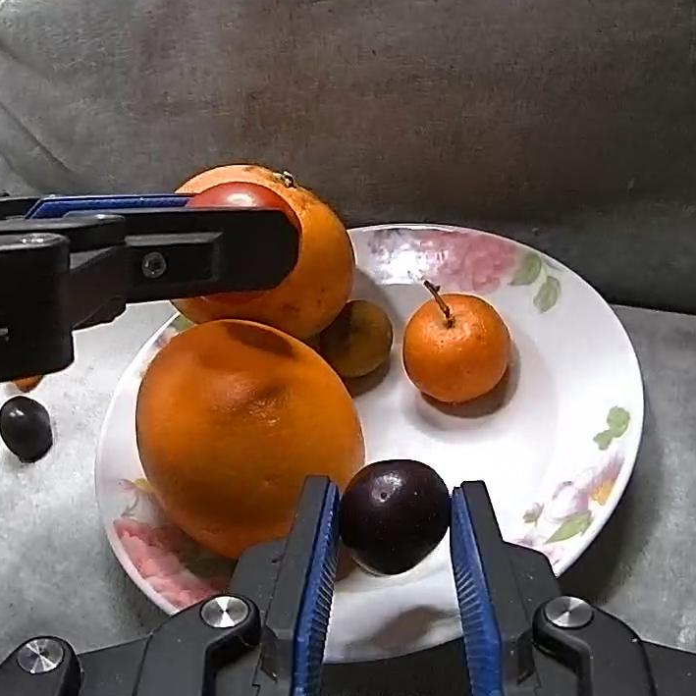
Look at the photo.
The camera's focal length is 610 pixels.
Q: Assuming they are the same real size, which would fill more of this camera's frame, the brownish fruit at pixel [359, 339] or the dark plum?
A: The dark plum
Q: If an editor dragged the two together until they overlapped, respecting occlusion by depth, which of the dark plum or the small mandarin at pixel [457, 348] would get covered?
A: The small mandarin
